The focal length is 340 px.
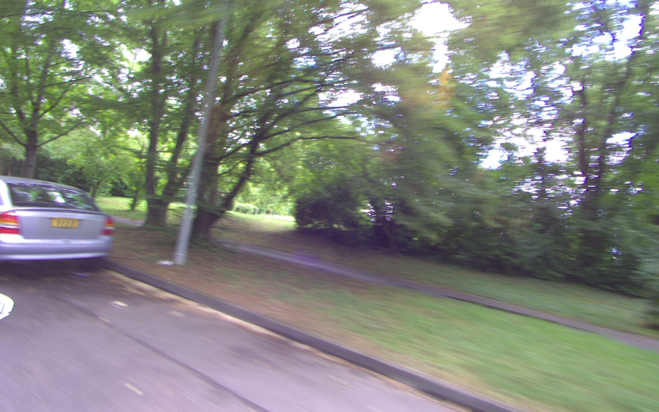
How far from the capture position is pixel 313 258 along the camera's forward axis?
12324 millimetres

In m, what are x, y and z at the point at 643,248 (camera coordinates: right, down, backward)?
(10.86, 1.12, -11.77)

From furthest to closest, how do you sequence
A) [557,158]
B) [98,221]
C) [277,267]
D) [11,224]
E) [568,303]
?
[557,158] > [568,303] > [277,267] > [98,221] > [11,224]

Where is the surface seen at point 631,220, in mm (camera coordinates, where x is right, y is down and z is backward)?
(10836, 199, -12206)

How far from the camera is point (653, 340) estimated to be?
278 inches

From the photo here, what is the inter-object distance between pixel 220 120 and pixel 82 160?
1917cm

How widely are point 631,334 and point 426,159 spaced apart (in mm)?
6075

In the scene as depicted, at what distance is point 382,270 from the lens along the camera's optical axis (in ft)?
37.3

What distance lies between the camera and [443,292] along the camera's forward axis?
892cm

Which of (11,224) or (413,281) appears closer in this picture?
(11,224)

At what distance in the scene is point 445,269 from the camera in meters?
12.5

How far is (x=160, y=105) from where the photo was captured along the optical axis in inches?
428

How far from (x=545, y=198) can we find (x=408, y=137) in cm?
983

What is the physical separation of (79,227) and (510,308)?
29.3ft

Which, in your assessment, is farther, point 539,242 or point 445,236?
point 445,236

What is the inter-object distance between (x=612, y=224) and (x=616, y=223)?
113cm

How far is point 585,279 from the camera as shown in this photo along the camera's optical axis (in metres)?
12.3

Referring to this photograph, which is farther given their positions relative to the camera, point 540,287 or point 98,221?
point 540,287

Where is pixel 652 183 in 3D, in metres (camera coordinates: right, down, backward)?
(12.78, -1.21, -13.48)

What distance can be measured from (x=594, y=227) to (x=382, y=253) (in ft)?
24.7

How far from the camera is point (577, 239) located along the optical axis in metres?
13.7

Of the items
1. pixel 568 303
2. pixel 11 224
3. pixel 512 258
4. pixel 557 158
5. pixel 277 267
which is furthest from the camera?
pixel 557 158

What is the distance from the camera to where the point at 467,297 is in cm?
876
